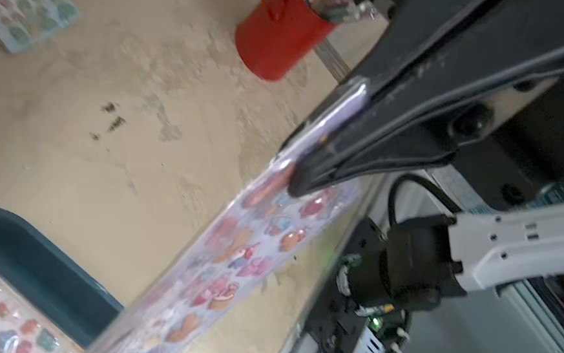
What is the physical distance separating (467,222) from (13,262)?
42.3cm

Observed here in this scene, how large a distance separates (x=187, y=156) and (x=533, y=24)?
385 millimetres

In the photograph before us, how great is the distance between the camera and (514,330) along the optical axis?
2.559 ft

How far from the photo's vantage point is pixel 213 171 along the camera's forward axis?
48.7 centimetres

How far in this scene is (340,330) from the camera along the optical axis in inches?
20.75

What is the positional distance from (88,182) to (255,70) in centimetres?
27.6

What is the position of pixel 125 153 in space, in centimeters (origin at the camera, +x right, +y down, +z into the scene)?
(-15.9, -2.2, 42.2)

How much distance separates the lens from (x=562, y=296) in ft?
3.019

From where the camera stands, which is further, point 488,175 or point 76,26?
point 76,26

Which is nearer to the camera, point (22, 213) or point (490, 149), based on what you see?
point (490, 149)

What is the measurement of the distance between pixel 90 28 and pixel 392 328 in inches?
19.20

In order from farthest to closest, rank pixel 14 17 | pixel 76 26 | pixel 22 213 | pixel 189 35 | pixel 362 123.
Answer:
pixel 189 35, pixel 76 26, pixel 14 17, pixel 22 213, pixel 362 123

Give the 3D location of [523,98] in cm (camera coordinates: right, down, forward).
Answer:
(6.9, -2.0, 14.6)

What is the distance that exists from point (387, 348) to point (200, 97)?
1.232 feet

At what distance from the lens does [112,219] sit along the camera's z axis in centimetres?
38.9

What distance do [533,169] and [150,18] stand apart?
1.446ft

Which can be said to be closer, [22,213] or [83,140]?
[22,213]

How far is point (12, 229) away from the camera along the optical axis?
0.289m

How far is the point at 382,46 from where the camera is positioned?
13.0 centimetres

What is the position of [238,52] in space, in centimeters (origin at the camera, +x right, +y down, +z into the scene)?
(-6.2, -14.6, 57.5)

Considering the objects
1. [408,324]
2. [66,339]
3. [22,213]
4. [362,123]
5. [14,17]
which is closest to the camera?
[362,123]

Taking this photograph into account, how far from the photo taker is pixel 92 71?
0.427m

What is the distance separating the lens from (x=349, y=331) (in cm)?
53.4
